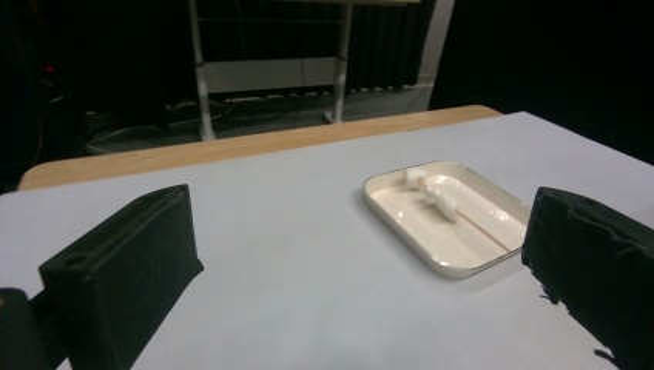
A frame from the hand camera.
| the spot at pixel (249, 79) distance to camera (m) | 1.74 |
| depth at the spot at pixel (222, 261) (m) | 0.28 |
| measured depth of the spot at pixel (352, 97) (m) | 2.39 |
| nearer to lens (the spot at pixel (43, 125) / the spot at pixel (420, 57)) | spot at pixel (43, 125) |
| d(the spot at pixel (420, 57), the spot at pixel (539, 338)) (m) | 2.61 |
